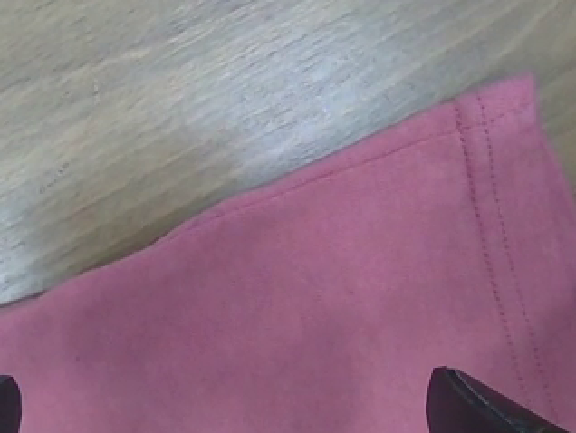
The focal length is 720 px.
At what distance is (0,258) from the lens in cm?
17.7

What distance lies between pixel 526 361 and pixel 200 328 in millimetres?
91

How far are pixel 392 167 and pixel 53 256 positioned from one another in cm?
9.0

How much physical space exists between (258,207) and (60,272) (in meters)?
0.05

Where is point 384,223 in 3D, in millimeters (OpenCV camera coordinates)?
(25, 2, 191)

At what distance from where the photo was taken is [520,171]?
7.70 inches

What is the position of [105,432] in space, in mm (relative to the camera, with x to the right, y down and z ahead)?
(-48, 57, 182)

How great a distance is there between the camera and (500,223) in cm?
19.5

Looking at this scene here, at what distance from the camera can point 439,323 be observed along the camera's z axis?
0.20 metres

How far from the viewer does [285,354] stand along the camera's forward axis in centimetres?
18.9

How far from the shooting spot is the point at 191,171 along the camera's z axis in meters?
0.18

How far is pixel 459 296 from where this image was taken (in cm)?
19.5

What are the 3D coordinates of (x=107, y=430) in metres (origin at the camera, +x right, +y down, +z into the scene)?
(-0.048, 0.056, 0.182)

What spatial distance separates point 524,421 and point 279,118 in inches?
4.04

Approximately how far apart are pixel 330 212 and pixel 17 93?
84 millimetres

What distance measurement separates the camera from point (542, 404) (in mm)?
200

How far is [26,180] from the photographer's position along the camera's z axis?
178 millimetres
